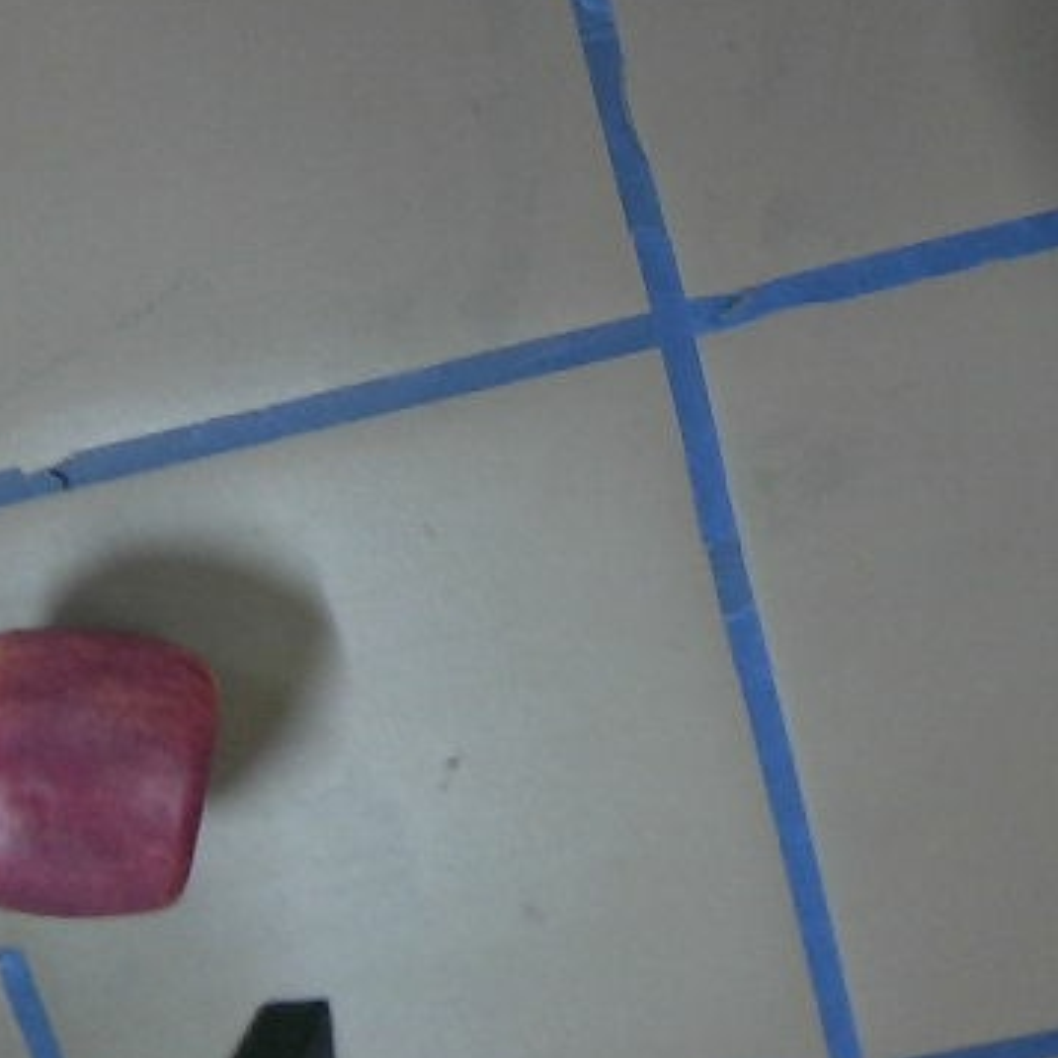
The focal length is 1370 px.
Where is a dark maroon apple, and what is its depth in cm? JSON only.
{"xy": [81, 733], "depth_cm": 36.6}
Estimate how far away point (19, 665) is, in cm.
37.3
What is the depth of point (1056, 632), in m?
0.392
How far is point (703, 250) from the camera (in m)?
0.371
